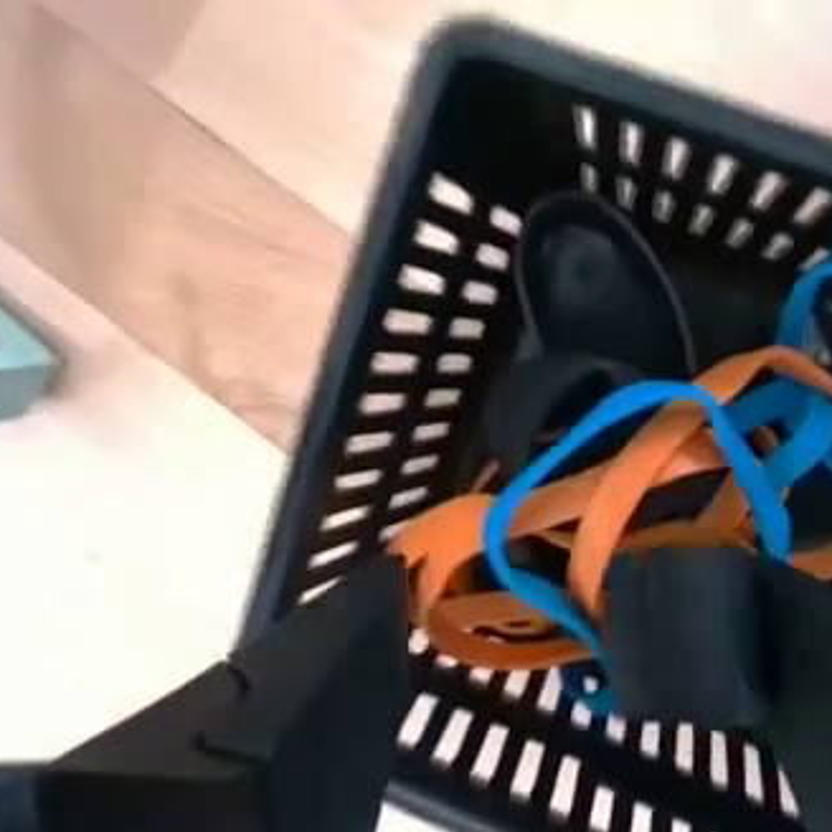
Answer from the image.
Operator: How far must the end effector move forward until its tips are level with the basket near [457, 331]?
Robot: 5.4 cm
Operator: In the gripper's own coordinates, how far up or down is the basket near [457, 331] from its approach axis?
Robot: up 2.3 cm
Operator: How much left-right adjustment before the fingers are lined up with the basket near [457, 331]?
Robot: left 2.0 cm
